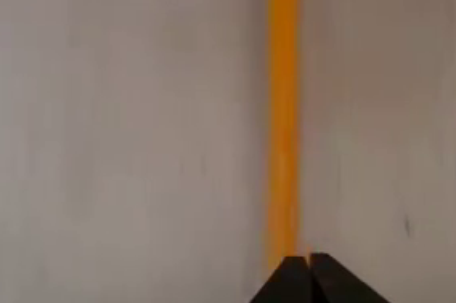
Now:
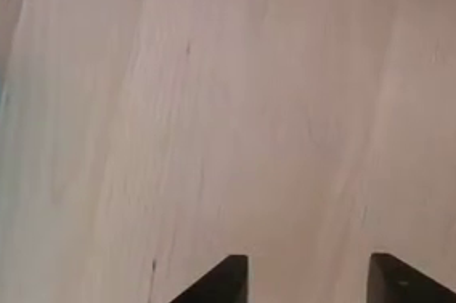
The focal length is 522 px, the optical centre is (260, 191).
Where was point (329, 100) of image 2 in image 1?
[197, 269]
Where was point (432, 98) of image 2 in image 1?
[346, 242]
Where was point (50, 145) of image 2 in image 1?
out of view
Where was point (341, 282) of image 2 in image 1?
out of view
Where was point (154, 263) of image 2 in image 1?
out of view
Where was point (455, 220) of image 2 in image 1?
out of view
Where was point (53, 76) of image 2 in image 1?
out of view
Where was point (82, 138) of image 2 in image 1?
out of view
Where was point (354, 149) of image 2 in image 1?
out of view
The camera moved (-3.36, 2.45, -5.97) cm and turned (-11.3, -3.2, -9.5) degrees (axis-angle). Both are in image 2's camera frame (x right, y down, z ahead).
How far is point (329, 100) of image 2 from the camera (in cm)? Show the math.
In image 1: (197, 269)
Lens distortion: small
With the camera's turn undone = (197, 269) rotated by (11.3, 3.2, 9.5) degrees = (223, 157)
Parallax in x = 223 − 329 = -106 px
Pixels from centre = 223 − 260 = -37 px
Depth = (focal length × move right − pixels from centre × move ahead) ÷ parallax = (522 × (-3.36) − (-37) × (-5.97)) ÷ (-106) = (-1753.92 − 220.89) ÷ (-106) = -1974.81 ÷ (-106) = 18.6 cm
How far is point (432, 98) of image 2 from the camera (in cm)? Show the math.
In image 1: (346, 242)
Lens distortion: small
With the camera's turn undone = (346, 242) rotated by (11.3, 3.2, 9.5) degrees = (375, 155)
Parallax in x = 375 − 432 = -57 px
Pixels from centre = 375 − 260 = 115 px
Depth = (focal length × move right − pixels from centre × move ahead) ÷ parallax = (522 × (-3.36) − 115 × (-5.97)) ÷ (-57) = (-1753.92 − (-686.55)) ÷ (-57) = -1067.37 ÷ (-57) = 18.7 cm
